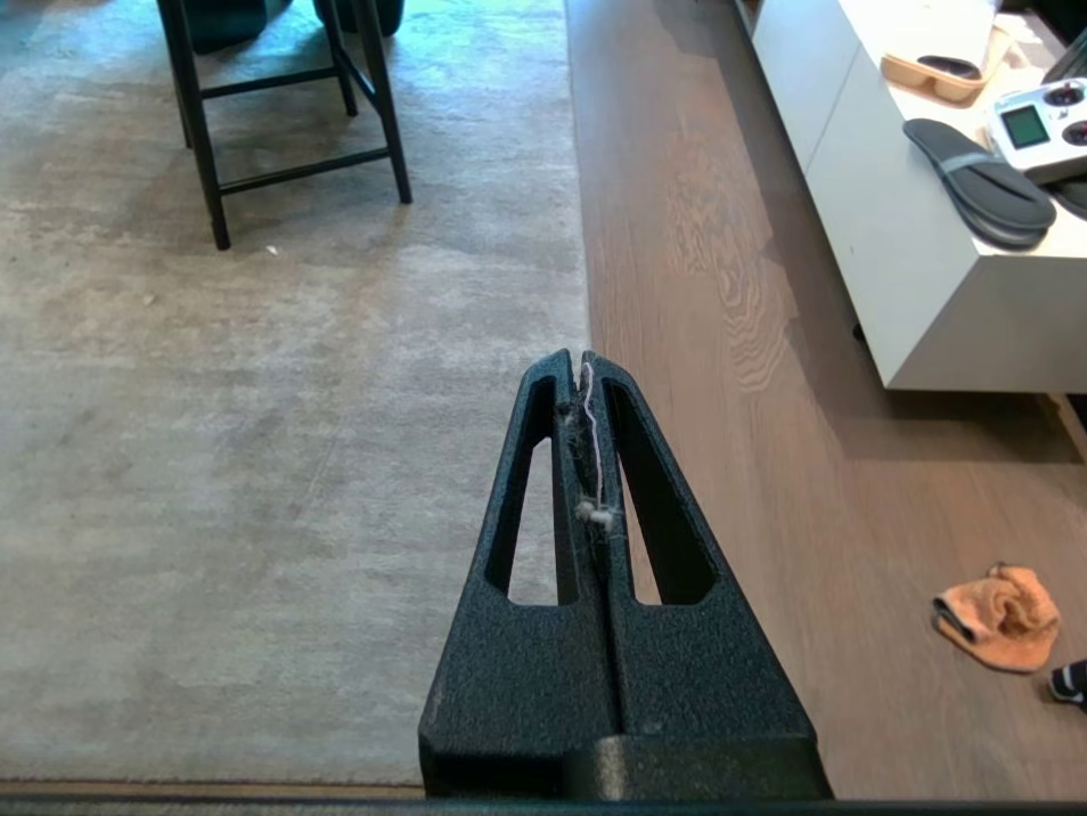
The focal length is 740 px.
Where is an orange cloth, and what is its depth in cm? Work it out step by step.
Position in the image: (995, 612)
Opposite edges: (962, 648), (1049, 595)
Apparent size = sqrt((1049 - 962)^2 + (648 - 595)^2) = 102 px
Real size ≈ 14.5 cm
Distance = focal length * real size / apparent size = 740 * 14.5 / 102 = 105.2 cm
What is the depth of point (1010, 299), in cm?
106.6
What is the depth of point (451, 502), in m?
1.194
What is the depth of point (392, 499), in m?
1.190
